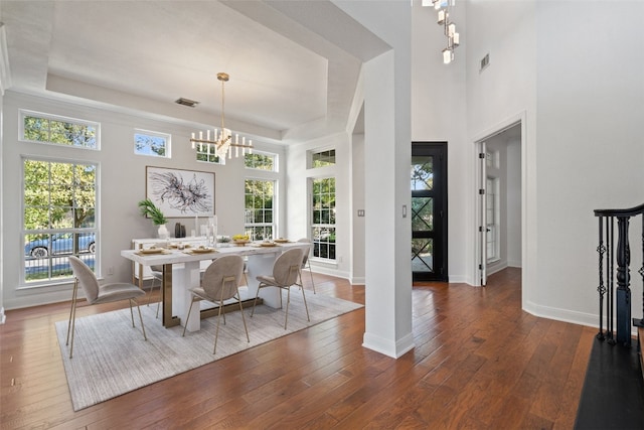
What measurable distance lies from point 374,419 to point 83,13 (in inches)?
160

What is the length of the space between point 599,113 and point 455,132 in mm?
2129

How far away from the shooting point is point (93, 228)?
15.0 ft

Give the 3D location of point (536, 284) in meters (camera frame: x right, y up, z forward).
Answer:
(2.45, -0.79, 3.40)

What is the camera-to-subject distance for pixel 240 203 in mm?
6285

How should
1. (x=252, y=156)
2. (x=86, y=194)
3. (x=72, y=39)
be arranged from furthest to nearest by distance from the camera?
(x=252, y=156) > (x=86, y=194) > (x=72, y=39)

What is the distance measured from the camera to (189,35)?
10.1 ft

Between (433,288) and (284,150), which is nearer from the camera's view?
(433,288)

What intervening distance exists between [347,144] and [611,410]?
5.07 metres

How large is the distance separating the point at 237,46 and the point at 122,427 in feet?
11.4

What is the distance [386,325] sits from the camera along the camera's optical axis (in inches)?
98.7

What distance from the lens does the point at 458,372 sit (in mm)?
2182

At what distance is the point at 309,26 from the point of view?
220 cm

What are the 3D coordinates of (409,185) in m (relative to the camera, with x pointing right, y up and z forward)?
(0.78, 0.26, 2.66)

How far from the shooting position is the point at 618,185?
287 cm

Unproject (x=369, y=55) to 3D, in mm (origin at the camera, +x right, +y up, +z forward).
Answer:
(419, 1395, 2609)

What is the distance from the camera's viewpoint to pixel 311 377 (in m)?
2.15

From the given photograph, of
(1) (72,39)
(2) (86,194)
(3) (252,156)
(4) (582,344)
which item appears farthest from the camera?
(3) (252,156)

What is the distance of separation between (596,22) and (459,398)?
3747 mm

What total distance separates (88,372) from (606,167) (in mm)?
4888

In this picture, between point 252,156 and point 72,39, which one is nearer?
point 72,39

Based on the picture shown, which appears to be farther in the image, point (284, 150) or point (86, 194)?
point (284, 150)

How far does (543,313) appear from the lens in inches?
130
